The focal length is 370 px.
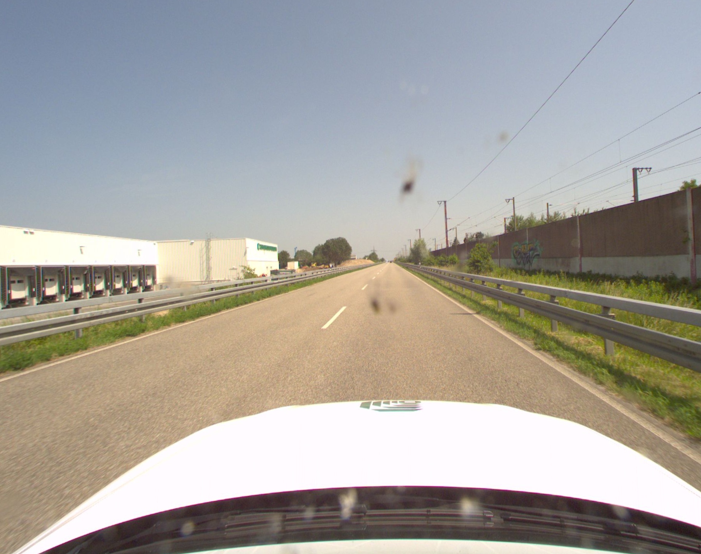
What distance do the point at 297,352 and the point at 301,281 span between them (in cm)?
2265

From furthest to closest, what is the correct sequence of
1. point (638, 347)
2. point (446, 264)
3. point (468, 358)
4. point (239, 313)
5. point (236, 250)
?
point (236, 250) > point (446, 264) > point (239, 313) > point (468, 358) > point (638, 347)

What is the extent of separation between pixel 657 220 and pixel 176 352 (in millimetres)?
16302

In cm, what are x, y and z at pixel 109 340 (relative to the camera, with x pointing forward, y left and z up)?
(832, 492, -126)

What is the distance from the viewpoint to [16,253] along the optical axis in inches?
1729

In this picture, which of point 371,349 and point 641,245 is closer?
point 371,349

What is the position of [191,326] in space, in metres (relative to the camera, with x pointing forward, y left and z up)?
(10.06, 3.99, -1.23)

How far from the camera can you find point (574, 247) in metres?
19.6

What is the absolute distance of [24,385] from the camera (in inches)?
218

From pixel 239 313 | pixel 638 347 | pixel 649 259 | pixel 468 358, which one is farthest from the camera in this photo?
pixel 649 259

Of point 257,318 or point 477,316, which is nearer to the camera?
point 477,316

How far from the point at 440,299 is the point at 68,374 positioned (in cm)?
1128

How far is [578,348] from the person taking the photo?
19.8 ft

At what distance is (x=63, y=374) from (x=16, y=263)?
49364 mm

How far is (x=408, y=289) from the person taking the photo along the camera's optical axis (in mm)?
19811

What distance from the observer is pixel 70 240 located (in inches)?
2024

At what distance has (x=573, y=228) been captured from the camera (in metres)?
19.5

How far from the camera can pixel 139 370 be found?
6.00m

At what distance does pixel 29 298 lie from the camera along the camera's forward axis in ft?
149

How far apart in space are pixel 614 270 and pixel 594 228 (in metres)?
2.56

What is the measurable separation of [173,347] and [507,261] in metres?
29.6

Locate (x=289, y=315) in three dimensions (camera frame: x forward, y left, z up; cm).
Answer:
(1137, 173, -110)

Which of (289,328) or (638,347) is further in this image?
(289,328)
